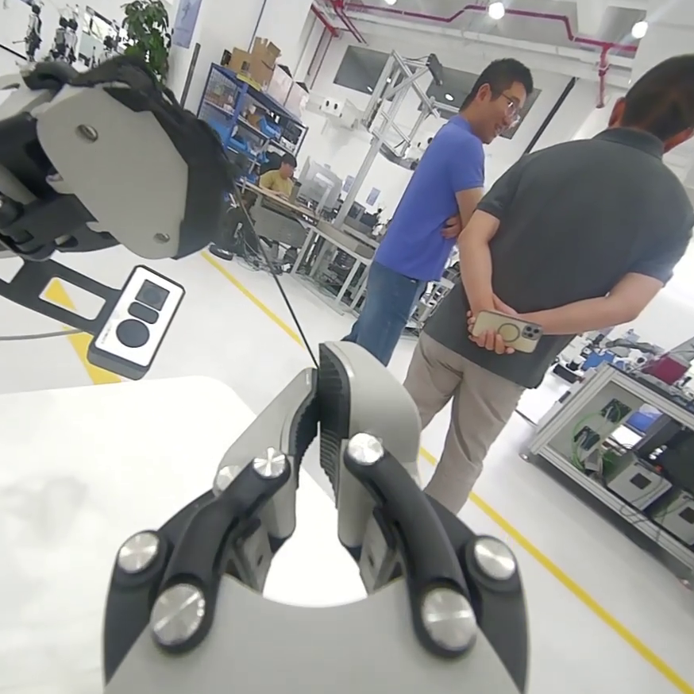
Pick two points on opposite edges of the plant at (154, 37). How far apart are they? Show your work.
Physical size ≈ 53.1 cm
Endpoints: (127, 40), (170, 36)
Size in the image = √((170 - 127)² + (40 - 36)²) = 43 px
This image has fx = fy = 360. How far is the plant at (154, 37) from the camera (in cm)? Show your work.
Distance = focal length · physical size / size in the image = 360 · 53.1 / 43 = 444.6 cm
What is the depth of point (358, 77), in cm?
571.5
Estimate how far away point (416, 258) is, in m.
1.445
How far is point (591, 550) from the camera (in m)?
2.188
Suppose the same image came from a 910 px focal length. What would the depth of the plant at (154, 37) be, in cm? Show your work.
Distance = focal length · physical size / size in the image = 910 · 53.1 / 43 = 1123.7 cm
